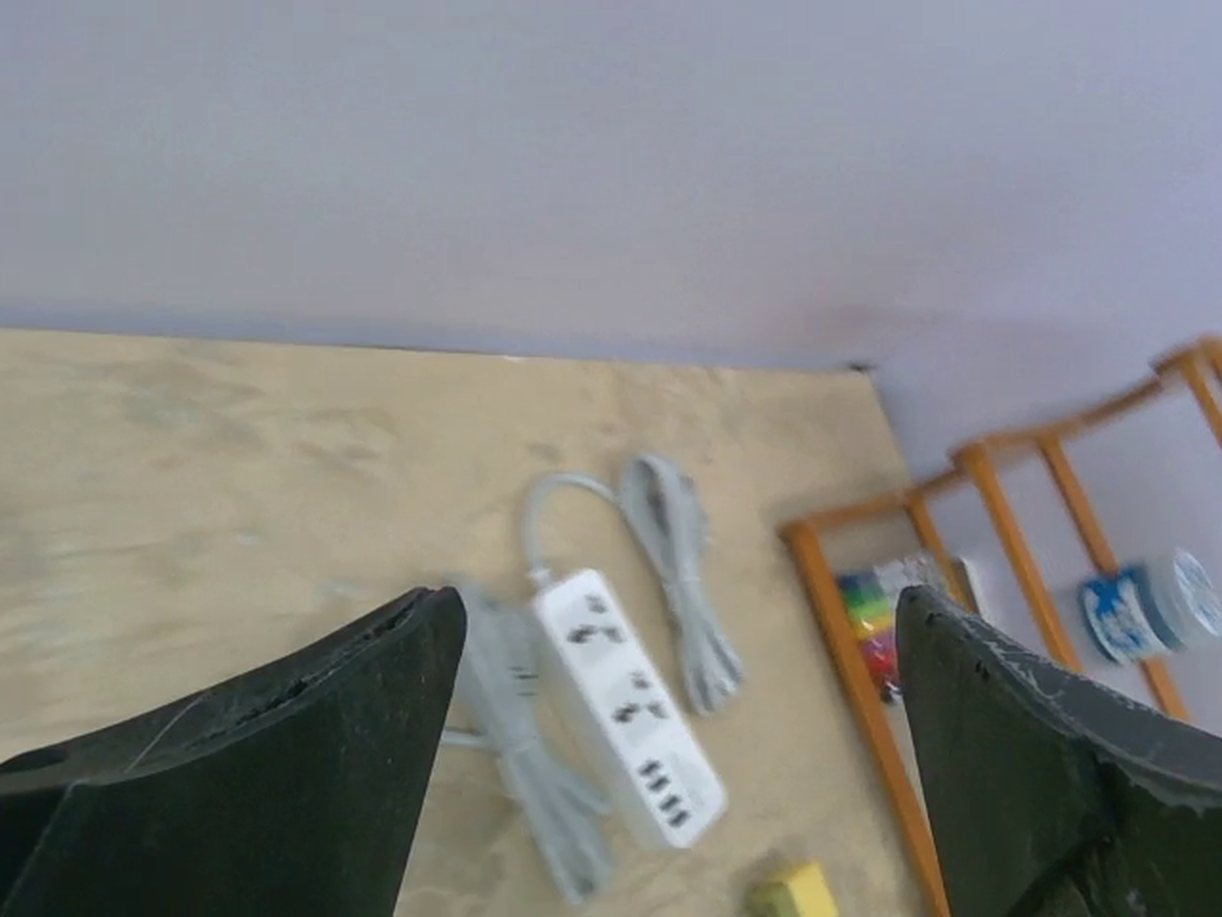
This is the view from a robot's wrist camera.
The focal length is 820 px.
[request] Check this for me: is the white power strip wider than 4.3 cm?
A: Yes
B: No
[reply] A
[request] The white power strip is the target. Which way does the wooden rack at (1198, 367) have to move in the image to reach it, right or left?
A: left
B: right
[reply] A
[request] To place the wooden rack at (1198, 367) at the white power strip, would a person move it down or up in the picture?
A: up
B: down
[reply] B
